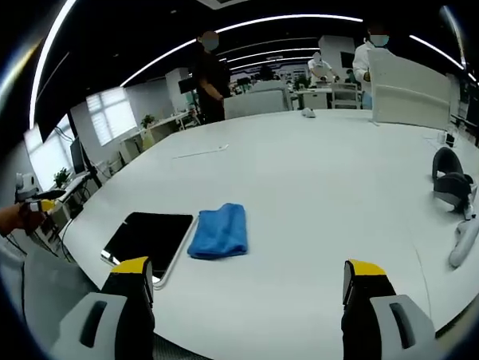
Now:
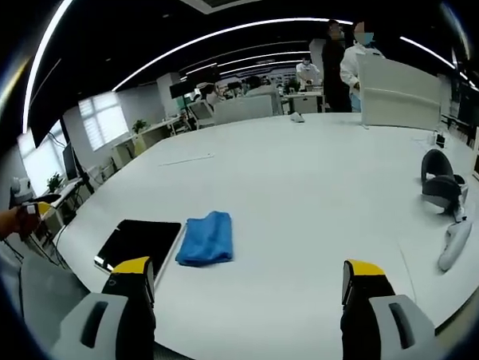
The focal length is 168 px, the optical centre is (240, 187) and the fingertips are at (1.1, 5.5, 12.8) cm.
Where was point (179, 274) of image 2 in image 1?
[191, 268]
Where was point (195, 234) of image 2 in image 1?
[208, 226]
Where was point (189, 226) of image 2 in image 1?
[201, 218]
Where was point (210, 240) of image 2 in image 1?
[224, 233]
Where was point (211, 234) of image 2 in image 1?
[225, 226]
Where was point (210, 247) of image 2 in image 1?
[224, 239]
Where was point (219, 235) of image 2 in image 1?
[233, 227]
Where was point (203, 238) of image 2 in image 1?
[217, 230]
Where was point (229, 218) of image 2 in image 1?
[243, 210]
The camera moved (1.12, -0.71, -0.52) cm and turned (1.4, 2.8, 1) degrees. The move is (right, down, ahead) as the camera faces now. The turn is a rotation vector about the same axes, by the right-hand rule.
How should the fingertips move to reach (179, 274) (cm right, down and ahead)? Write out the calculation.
Same point in image 1: (191, 268)
Lens distortion: too large to triangulate
Estimated depth ≈ 22.9 cm
Right of the camera ≈ -9.6 cm
Down from the camera ≈ 14.0 cm
Offset = (right, down, depth) - fingertips = (-9.6, 14.0, 22.9) - (1.1, 5.5, 12.8) = (-10.7, 8.5, 10.1) cm
Between the fingers? no
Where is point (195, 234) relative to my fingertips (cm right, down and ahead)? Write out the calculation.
Same point in image 1: (208, 226)
Lens distortion: small
Without the rotation = (208, 226) rotated by (-1.4, -2.8, -1) degrees = (200, 231)
Parallax in x = 200 - 195 = 5 px, too small to triangulate
Estimated depth ≈ 28.6 cm
Right of the camera ≈ -8.0 cm
Down from the camera ≈ 8.4 cm
Offset = (right, down, depth) - fingertips = (-8.0, 8.4, 28.6) - (1.1, 5.5, 12.8) = (-9.1, 2.9, 15.8) cm
Between the fingers? no
